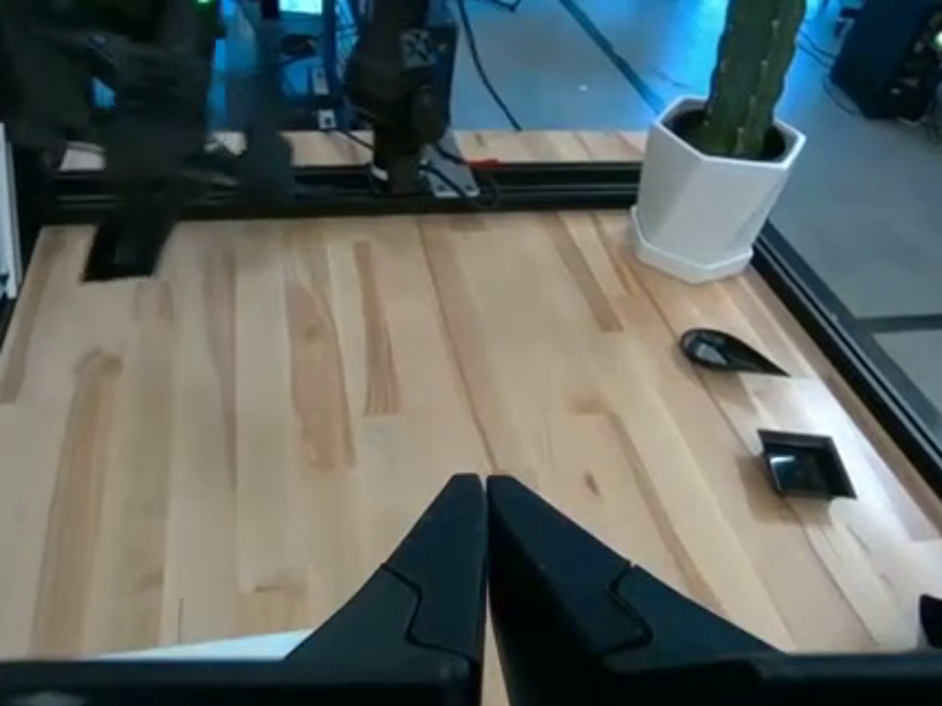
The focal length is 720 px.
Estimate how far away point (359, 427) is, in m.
0.560
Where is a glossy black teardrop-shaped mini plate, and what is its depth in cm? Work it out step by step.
Location: (712, 348)
Endpoints: (680, 343), (770, 361)
Apparent size = √((770 − 680)² + (361 − 343)²) = 92 px
True size ≈ 7.9 cm
Depth = focal length × true size / apparent size = 720 × 7.9 / 92 = 61.8 cm
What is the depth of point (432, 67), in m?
0.657
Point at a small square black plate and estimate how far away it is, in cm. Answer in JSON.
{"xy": [800, 454], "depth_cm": 56.6}
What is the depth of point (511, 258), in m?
0.736
